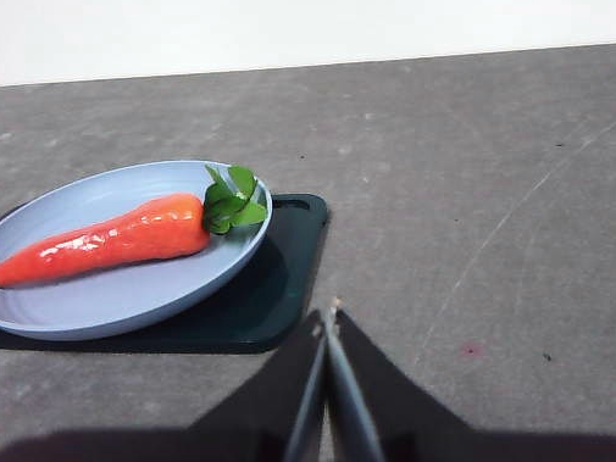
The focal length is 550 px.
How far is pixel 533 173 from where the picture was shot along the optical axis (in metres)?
0.429

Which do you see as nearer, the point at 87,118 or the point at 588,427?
the point at 588,427

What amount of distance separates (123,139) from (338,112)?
23.4cm

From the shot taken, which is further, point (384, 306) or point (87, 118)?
point (87, 118)

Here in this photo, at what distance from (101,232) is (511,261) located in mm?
260

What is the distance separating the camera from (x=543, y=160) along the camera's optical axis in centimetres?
44.4

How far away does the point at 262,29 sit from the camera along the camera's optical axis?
735 millimetres

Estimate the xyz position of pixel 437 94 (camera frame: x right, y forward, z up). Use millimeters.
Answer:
(143, 600, 151)

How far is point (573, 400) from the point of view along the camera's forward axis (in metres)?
0.252

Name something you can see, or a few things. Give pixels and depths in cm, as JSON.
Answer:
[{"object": "glossy red-orange carrot", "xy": [103, 241], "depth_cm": 35.6}, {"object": "black tray", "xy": [281, 294], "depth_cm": 33.5}, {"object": "pale blue plate", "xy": [11, 304], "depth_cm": 35.0}]

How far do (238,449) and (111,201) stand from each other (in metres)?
0.413

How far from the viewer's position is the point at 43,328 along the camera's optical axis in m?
0.297

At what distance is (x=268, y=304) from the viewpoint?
33.0 cm

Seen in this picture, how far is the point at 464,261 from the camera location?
34.8 cm

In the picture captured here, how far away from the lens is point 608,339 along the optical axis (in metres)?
0.278

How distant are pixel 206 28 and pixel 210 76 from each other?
0.062 metres

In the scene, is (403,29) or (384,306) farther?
(403,29)

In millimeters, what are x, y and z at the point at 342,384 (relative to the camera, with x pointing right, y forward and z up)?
(6, 103, -29)
